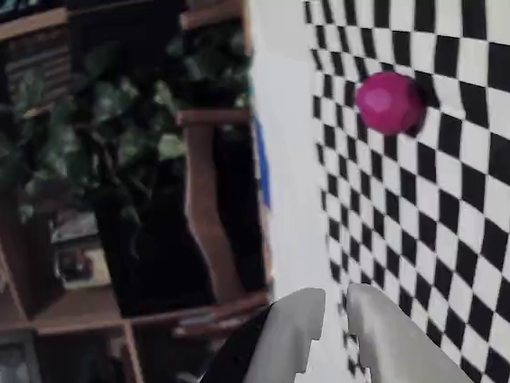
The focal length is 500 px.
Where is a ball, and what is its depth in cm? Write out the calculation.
Pixel: (389, 101)
Edge pixels: (379, 73), (399, 132)
Apparent size = √((399 − 379)² + (132 − 73)²) = 62 px
Physical size ≈ 3.2 cm
Distance = focal length × physical size ÷ apparent size = 500 × 3.2 ÷ 62 = 25.8 cm
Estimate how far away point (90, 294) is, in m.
1.35
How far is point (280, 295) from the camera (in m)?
0.66
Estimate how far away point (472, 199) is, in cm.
22.3
